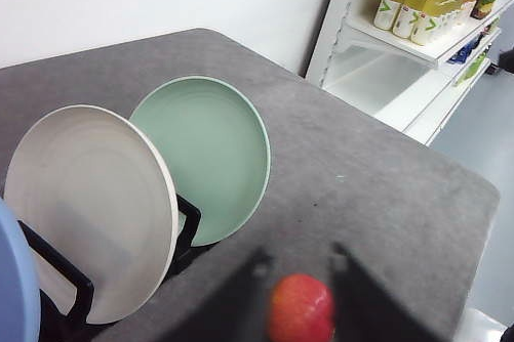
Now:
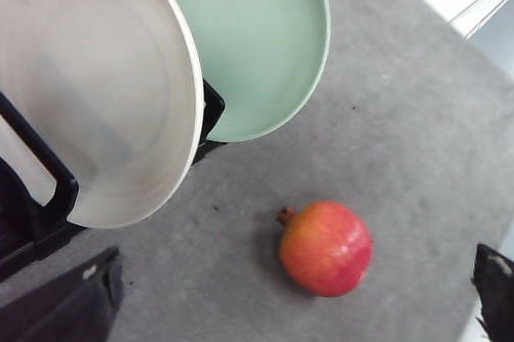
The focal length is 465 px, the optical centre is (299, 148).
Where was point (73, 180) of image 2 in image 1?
[89, 283]
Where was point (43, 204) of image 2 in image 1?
[68, 312]
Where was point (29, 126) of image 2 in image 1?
[53, 250]
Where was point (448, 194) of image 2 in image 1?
[410, 261]
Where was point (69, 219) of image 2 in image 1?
[87, 320]
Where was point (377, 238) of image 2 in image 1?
hidden
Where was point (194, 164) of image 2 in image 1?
[184, 269]
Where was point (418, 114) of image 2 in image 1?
[372, 201]
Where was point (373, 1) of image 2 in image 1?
[321, 121]
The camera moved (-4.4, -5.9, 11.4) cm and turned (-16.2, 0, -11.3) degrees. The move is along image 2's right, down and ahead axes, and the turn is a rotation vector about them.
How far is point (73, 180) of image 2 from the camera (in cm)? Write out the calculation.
In image 1: (89, 283)
Lens distortion: small
Corrected for the turn = (89, 283) rotated by (16.2, 0, 11.3) degrees = (86, 107)
Parallax in y = 107 - 180 = -73 px
Pixels from centre = 107 - 148 = -41 px
Depth = (focal length · move down - pixels from centre · move ahead) / parallax = (465 · (-5.9) - (-41) · 11.4) / (-73) = (-2743.5 - (-467.4)) / (-73) = -2276.1 / (-73) = 31.2 cm
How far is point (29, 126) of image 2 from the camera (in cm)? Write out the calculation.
In image 1: (53, 250)
Lens distortion: small
Corrected for the turn = (53, 250) rotated by (16.2, 0, 11.3) degrees = (52, 68)
Parallax in y = 68 - 126 = -58 px
Pixels from centre = 68 - 148 = -80 px
Depth = (focal length · move down - pixels from centre · move ahead) / parallax = (465 · (-5.9) - (-80) · 11.4) / (-58) = (-2743.5 - (-912)) / (-58) = -1831.5 / (-58) = 31.6 cm
